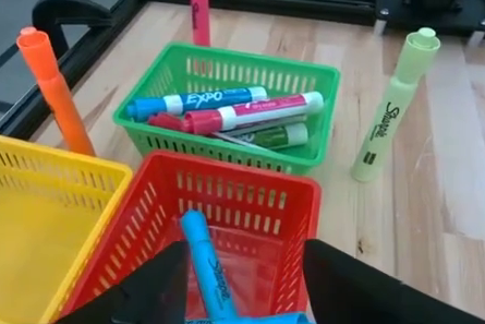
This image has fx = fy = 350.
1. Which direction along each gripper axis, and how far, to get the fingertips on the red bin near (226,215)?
left 0.004m, then down 0.044m, then forward 0.137m
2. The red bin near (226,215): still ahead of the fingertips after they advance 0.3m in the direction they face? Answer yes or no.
no
